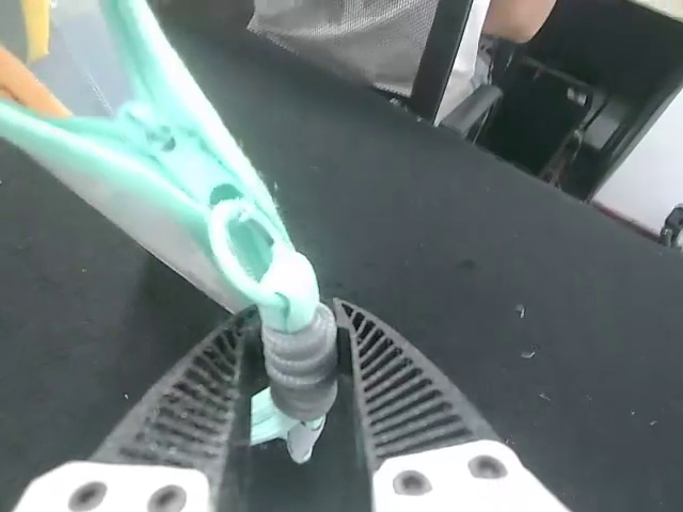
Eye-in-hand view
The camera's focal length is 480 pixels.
[INFO] measured depth of the surface at x=67, y=294: 268 mm
[INFO] depth at the surface at x=528, y=187: 437 mm
[INFO] front-most of the surface at x=416, y=427, the surface at x=388, y=269: the surface at x=416, y=427
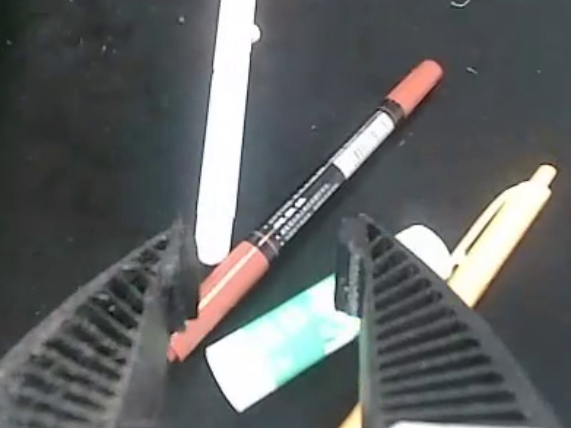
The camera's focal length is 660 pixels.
[INFO] measured depth of the surface at x=72, y=159: 204 mm
[INFO] depth at the surface at x=378, y=81: 241 mm
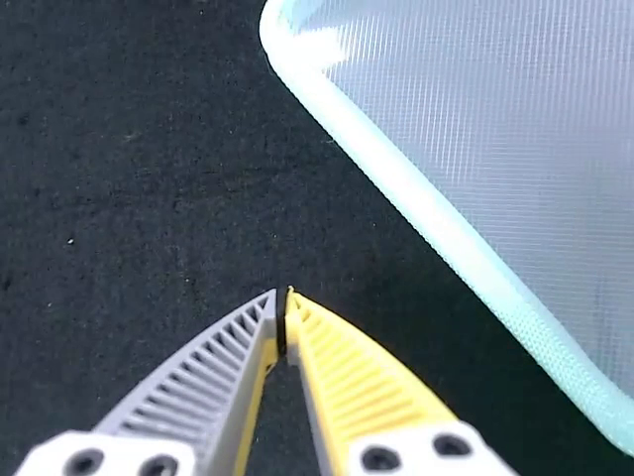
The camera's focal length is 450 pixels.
[INFO] measured depth of the surface at x=631, y=169: 162 mm
[INFO] depth at the surface at x=444, y=361: 157 mm
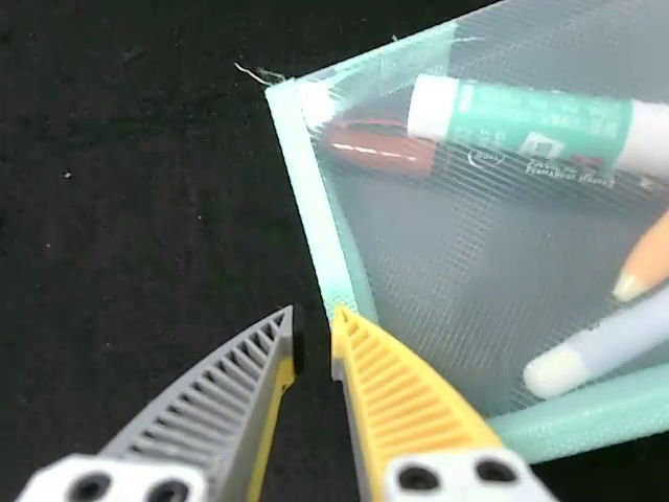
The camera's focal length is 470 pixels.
[INFO] measured depth of the surface at x=209, y=31: 194 mm
[INFO] depth at the surface at x=177, y=483: 70 mm
